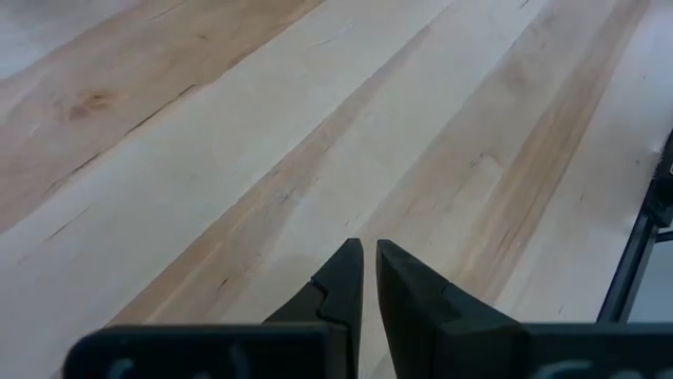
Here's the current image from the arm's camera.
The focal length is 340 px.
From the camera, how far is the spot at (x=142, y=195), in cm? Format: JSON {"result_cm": 12.6}
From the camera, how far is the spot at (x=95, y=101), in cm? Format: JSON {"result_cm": 12.6}
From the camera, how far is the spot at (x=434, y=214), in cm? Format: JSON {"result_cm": 16.8}
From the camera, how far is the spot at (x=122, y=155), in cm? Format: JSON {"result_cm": 12.6}
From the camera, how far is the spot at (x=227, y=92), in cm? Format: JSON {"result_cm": 14.4}
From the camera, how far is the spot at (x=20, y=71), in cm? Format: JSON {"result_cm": 12.0}
